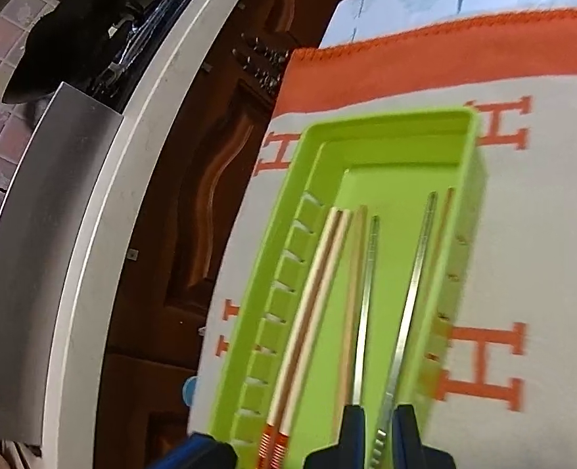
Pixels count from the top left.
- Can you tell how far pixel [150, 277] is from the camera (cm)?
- 39.0 centimeters
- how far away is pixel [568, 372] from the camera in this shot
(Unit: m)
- 0.145 meters
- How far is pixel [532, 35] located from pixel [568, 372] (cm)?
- 24.0 centimeters
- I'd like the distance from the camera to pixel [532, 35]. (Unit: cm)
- 23.3 centimeters
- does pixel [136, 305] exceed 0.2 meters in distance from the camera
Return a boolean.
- True
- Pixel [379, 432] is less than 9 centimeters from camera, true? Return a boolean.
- False
